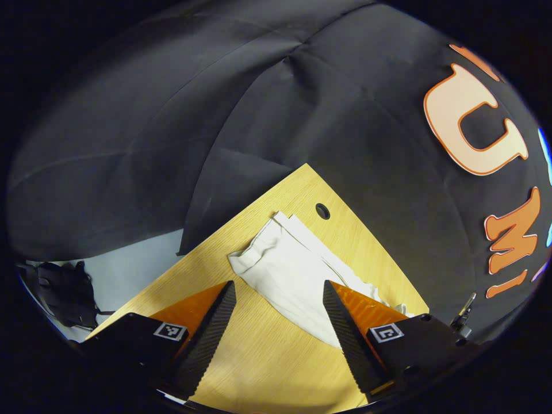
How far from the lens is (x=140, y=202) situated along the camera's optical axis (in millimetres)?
461

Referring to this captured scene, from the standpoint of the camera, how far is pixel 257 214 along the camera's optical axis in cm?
38.0

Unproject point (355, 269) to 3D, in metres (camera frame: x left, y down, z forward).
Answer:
(-0.222, 0.199, 0.457)

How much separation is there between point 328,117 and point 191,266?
0.508 m

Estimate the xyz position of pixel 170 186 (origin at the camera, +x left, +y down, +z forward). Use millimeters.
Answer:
(331, -76, 506)

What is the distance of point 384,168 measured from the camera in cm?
45.5

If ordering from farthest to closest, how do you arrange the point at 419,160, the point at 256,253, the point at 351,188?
the point at 351,188
the point at 419,160
the point at 256,253

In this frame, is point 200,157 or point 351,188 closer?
point 200,157

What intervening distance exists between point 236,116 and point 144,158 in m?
0.258

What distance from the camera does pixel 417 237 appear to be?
49.5 cm

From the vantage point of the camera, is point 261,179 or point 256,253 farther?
point 261,179

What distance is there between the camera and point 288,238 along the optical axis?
378 millimetres

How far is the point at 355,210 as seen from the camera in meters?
0.624

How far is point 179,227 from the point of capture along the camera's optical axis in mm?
771

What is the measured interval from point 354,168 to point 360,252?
29.9cm

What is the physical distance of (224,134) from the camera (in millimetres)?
444

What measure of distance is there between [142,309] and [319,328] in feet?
1.044
